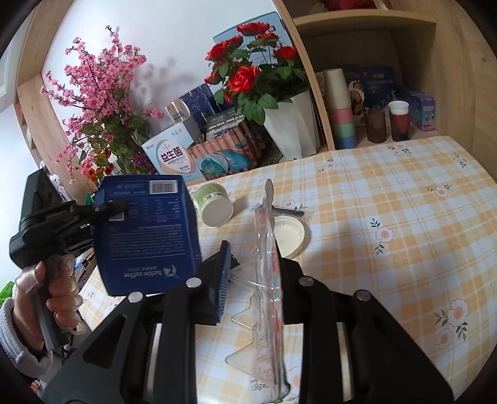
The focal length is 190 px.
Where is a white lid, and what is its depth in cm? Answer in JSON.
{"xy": [218, 211], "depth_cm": 38.6}
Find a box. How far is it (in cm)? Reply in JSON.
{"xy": [147, 249], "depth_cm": 20.9}
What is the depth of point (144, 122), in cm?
89.4
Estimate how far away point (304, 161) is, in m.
0.482
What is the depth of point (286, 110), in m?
0.437
